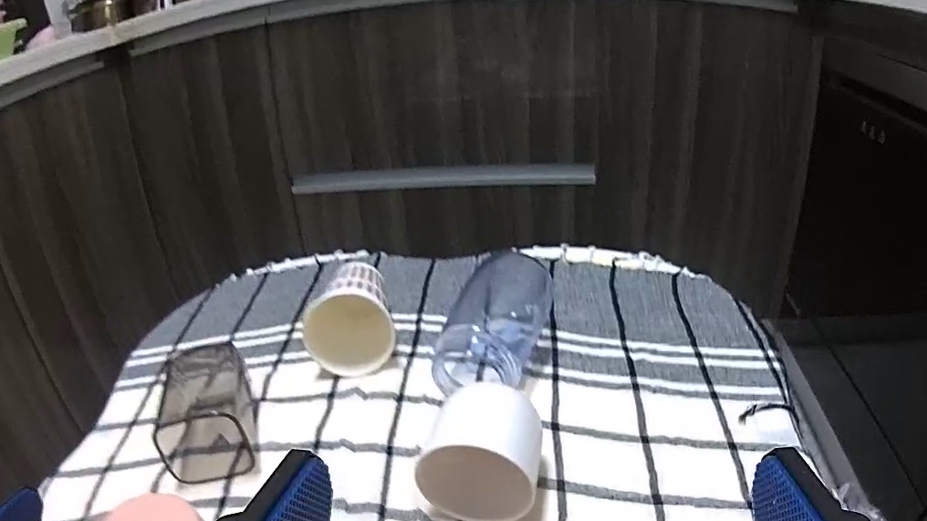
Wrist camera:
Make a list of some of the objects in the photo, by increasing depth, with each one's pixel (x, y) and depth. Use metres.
- transparent gray cup: [205, 422]; 0.374 m
- transparent gray cup: [493, 329]; 0.389 m
- white cup: [348, 329]; 0.420 m

